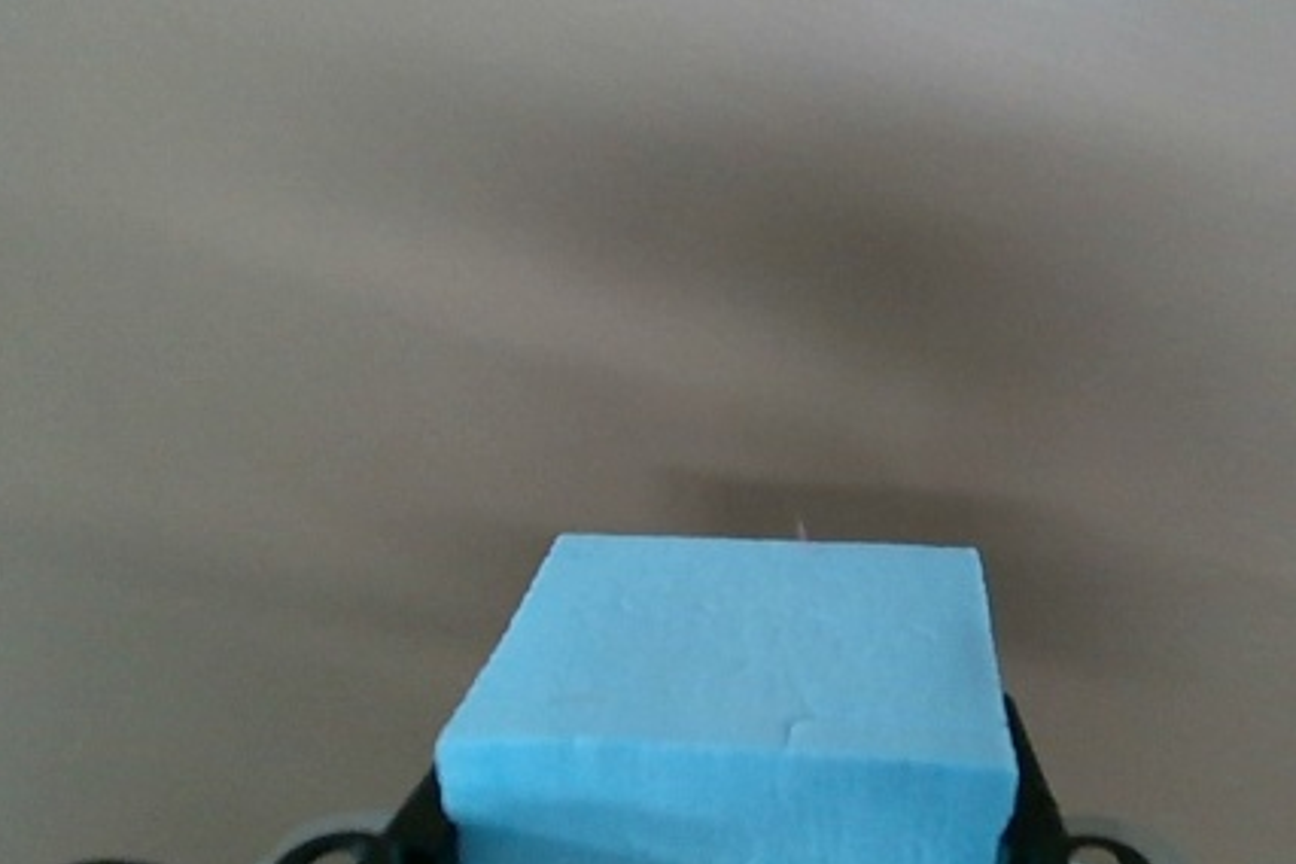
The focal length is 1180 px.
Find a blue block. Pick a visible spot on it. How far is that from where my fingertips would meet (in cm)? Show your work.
Where the fingertips would meet: at (747, 748), depth ≈ 16.4 cm
Blue block: at (728, 759), depth ≈ 12.3 cm
Ahead = object depth - fingertip depth = 12.3 - 16.4 = -4.1 cm
Right of the fingertips ≈ 0.1 cm
Down from the fingertips ≈ -1.4 cm
Total distance = sqrt(ahead^2 + right^2 + down^2) = sqrt((-4.1)^2 + 0.1^2 + (-1.4)^2) = 4.3 cm
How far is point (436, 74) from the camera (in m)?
0.22
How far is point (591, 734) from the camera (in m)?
0.12
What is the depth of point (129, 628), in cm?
26.0
